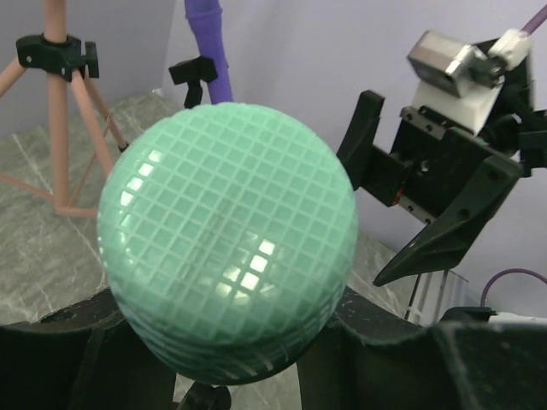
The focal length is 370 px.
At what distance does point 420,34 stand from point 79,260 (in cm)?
60.8

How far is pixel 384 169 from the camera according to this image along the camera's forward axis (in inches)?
13.74

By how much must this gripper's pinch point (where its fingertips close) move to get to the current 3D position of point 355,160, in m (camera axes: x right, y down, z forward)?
(0.087, -0.059, 0.193)

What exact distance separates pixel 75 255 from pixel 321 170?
0.503 metres

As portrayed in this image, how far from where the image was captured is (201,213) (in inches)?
2.56

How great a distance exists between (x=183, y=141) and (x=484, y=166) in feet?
0.832

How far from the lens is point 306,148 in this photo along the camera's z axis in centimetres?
7.5

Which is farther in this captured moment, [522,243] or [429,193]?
[522,243]

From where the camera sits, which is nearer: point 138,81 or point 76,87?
point 76,87

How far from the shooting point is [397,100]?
0.647 meters

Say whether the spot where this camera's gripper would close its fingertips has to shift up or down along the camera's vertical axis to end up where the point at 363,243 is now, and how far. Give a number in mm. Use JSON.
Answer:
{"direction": "down", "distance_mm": 55}

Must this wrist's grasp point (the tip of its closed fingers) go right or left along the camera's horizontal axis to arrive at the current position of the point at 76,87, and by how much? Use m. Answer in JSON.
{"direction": "left", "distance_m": 0.178}

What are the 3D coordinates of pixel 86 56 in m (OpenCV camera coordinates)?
(-0.186, -0.148, 0.358)

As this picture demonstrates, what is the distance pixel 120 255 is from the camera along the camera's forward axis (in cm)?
6.2

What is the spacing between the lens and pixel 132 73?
2.542ft

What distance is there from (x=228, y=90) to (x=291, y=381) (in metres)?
0.535

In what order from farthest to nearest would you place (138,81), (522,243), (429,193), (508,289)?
1. (138,81)
2. (508,289)
3. (522,243)
4. (429,193)

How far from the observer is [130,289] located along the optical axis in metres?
0.061

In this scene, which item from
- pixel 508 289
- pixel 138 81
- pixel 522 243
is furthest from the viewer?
pixel 138 81

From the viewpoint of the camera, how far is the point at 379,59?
2.071ft

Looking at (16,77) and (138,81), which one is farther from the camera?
(138,81)

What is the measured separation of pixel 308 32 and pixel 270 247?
681 mm

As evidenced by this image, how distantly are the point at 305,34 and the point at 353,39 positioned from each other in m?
0.089

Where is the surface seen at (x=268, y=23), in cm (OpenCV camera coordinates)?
(-0.9, -34.0, 69.0)

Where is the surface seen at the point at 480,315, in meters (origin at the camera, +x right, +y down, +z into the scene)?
(0.250, 0.134, 0.454)

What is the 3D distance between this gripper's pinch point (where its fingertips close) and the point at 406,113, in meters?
0.232

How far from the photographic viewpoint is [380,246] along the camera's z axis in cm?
73.9
